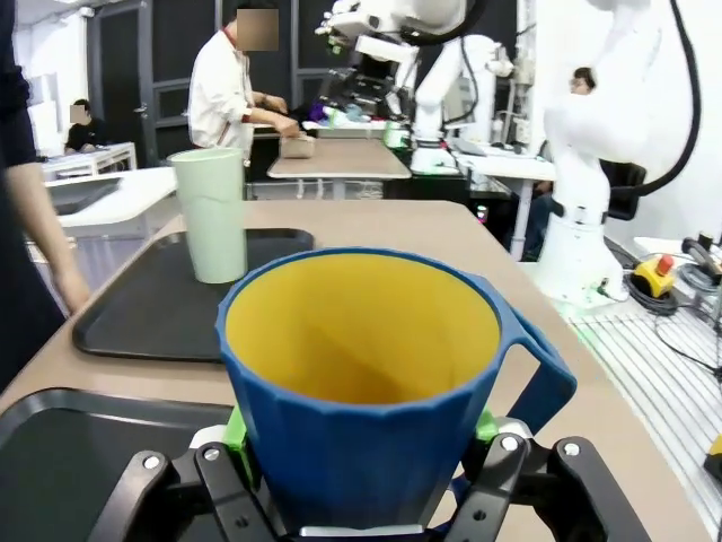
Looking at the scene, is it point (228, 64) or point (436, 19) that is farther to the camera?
point (228, 64)

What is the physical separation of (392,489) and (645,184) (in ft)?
2.66

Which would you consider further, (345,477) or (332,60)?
(332,60)

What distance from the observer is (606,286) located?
0.72 m

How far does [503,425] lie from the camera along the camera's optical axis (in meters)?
0.10

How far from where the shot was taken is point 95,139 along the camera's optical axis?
3395 millimetres

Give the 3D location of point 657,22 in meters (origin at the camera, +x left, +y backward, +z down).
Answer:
(-0.572, -0.519, -0.493)

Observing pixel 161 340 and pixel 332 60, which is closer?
pixel 161 340

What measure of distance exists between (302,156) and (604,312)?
1.67 m

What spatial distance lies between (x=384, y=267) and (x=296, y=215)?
0.66 metres

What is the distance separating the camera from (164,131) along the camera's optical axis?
4678mm

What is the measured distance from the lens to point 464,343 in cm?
11.4

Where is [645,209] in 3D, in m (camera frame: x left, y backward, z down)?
(-2.239, -2.630, -0.535)

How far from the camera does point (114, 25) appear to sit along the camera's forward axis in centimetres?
386.3

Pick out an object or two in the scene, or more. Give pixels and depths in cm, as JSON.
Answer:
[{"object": "mug", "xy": [367, 385], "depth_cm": 14.4}]

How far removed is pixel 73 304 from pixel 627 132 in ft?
2.92

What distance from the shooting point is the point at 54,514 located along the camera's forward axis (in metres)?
0.18

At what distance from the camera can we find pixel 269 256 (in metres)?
0.57
